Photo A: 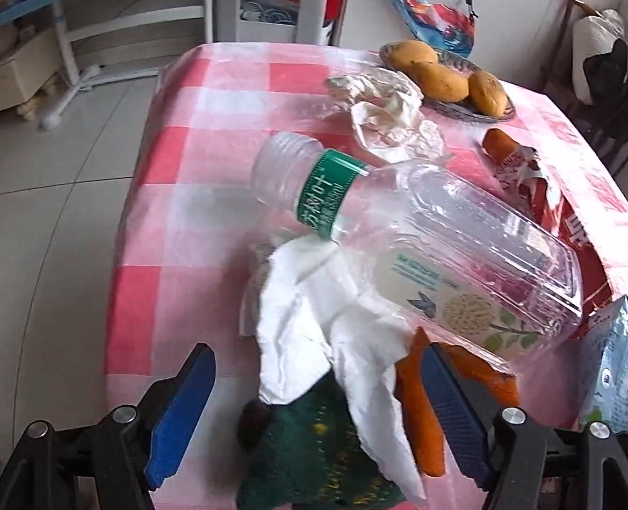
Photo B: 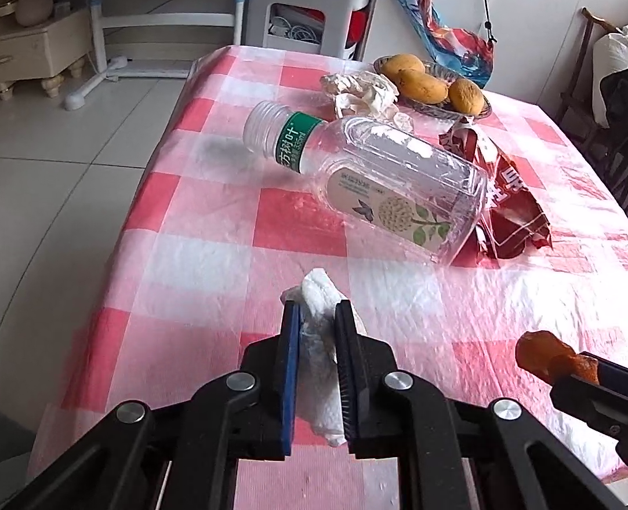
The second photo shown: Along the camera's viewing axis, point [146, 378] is 14.0 centimetres out.
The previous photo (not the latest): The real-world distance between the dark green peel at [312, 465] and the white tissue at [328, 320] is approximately 5.7 centimetres.
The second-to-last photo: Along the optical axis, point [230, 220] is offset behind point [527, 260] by 5.7 centimetres.
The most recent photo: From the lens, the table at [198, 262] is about 18.5 centimetres away.
